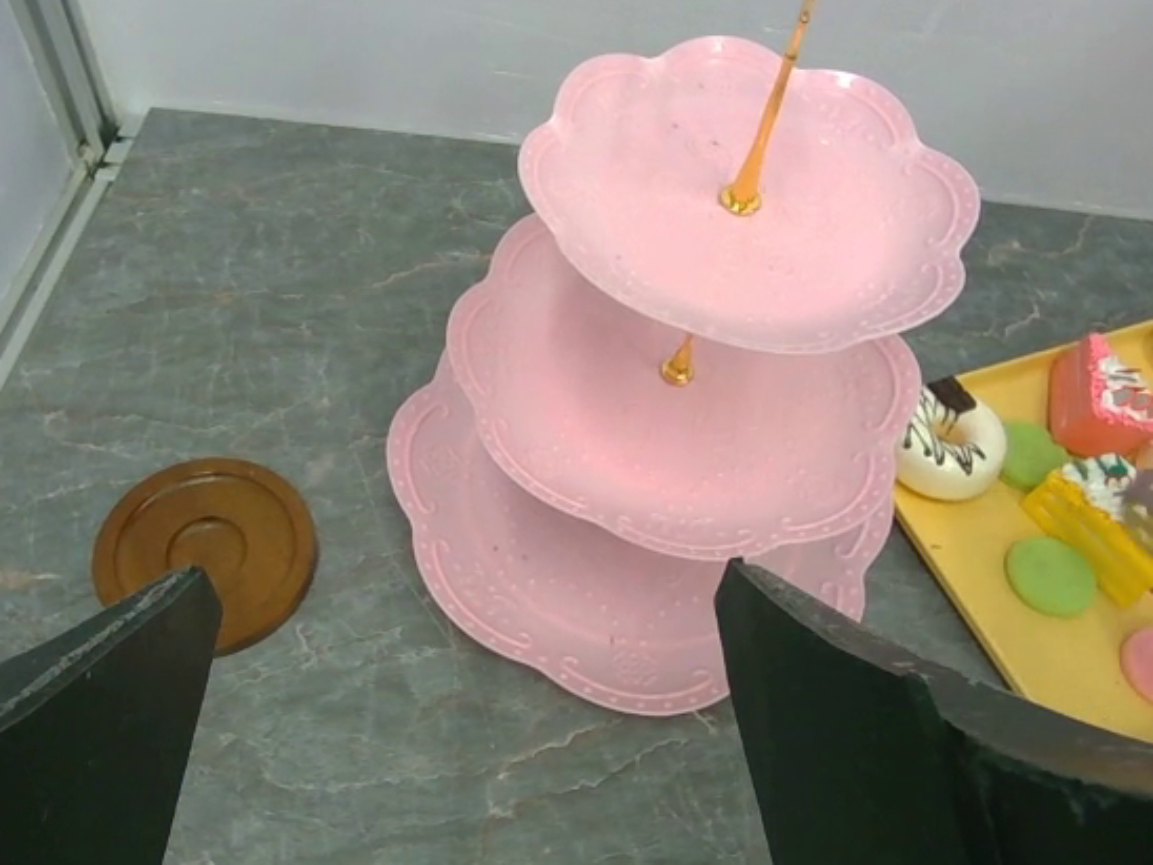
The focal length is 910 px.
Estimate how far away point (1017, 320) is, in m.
0.580
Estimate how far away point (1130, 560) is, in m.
0.452
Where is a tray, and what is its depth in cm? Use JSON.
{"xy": [1055, 653], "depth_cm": 45.1}
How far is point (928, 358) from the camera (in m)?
0.558
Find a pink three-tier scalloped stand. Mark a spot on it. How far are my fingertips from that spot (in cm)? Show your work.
Where the fingertips would meet: pixel (466, 589), depth ≈ 14.9 cm
Pink three-tier scalloped stand: pixel (590, 478), depth ≈ 36.9 cm
Ahead = object depth − fingertip depth = 36.9 − 14.9 = 22.0 cm
Right of the fingertips ≈ 4.7 cm
Down from the fingertips ≈ -1.7 cm
Total distance = √(ahead² + right² + down²) = √(22.0² + 4.7² + (-1.7)²) = 22.6 cm
